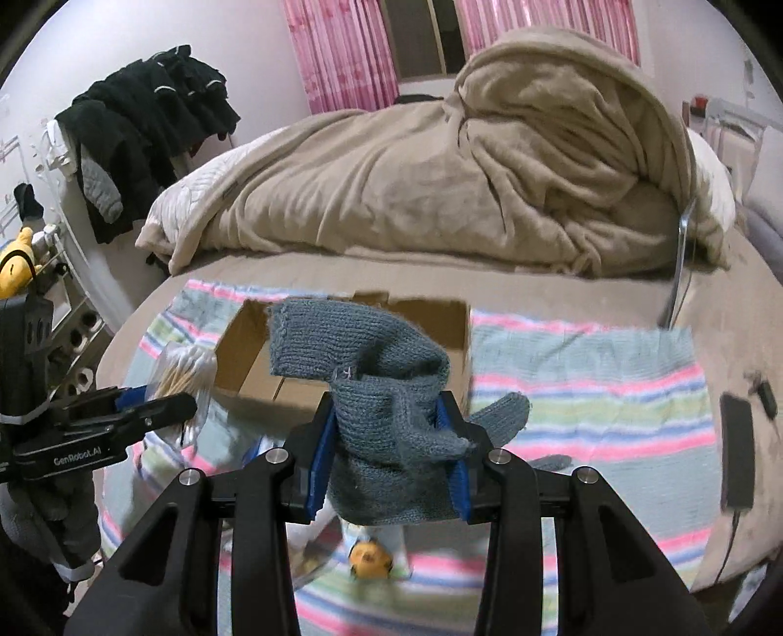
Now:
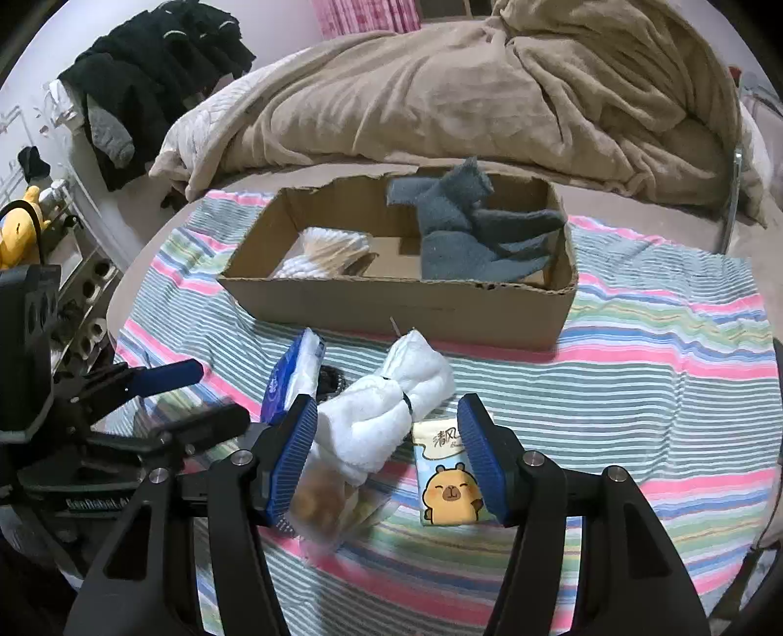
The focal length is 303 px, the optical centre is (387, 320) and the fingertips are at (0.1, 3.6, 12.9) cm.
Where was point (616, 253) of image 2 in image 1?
[540, 351]
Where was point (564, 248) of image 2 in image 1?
[462, 373]
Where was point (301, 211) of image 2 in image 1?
[263, 319]
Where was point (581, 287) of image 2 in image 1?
[496, 392]
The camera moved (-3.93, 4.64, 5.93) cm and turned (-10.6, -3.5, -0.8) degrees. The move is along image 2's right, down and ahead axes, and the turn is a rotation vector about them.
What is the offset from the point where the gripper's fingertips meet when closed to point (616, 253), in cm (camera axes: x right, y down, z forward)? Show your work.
Match in image 1: (540, 351)
Lens distortion: too large to triangulate
Depth: about 22.7 cm
Right of the camera: about 22.3 cm
Down from the camera: about -6.5 cm
From the fingertips = (right, down, depth) - fingertips = (22.3, -6.5, 22.7) - (0.1, 3.6, 12.9) = (22.2, -10.1, 9.8) cm
Would closing now pinch that exact spot? no
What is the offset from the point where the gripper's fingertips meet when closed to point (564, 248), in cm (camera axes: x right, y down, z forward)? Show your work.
Match in image 1: (462, 373)
Lens distortion: too large to triangulate
Depth: about 16.0 cm
Right of the camera: about 10.9 cm
Down from the camera: about -4.5 cm
From the fingertips = (right, down, depth) - fingertips = (10.9, -4.5, 16.0) - (0.1, 3.6, 12.9) = (10.8, -8.1, 3.1) cm
Would closing now pinch that exact spot? no
